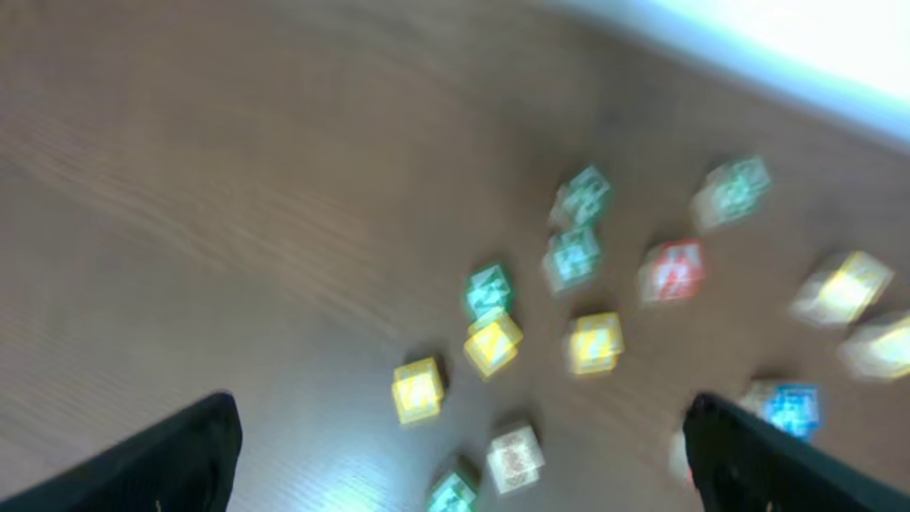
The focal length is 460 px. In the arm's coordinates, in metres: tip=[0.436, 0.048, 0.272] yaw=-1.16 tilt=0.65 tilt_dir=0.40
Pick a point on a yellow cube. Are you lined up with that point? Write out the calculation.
Yellow cube: at (595, 340)
Spot straight below the gripper: (454, 365)
Gap right in the picture ~ 0.101 m
Gap up in the picture ~ 0.020 m
Picture right, in the arm's axes = (cos(yaw), sin(yaw)) = (cos(-1.16), sin(-1.16)) = (0.399, -0.917)
Picture up, in the arm's axes = (-sin(yaw), cos(yaw)) = (0.917, 0.399)
Move = gap right * picture right + gap up * picture up = 0.101 * (0.399, -0.917) + 0.020 * (0.917, 0.399) = (0.059, -0.085) m
Goal = tip + move = (0.436, 0.048) + (0.059, -0.085) = (0.495, -0.037) m
Distance to move = sqrt(0.059**2 + (-0.085)**2) = 0.103 m
Lined up (within 0.02 m)? 0.103 >= 0.02, so no
